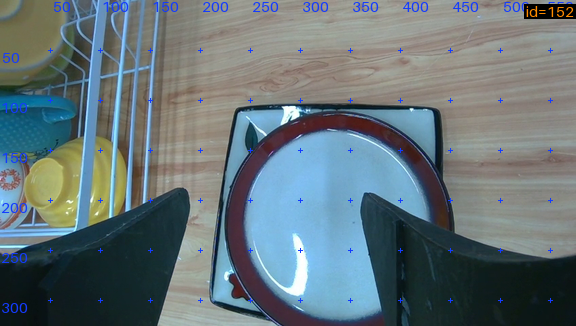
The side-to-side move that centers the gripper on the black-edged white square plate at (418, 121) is 129mm right.
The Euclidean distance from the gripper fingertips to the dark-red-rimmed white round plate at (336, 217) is 136mm.
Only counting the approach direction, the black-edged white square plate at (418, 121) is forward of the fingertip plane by 120mm.
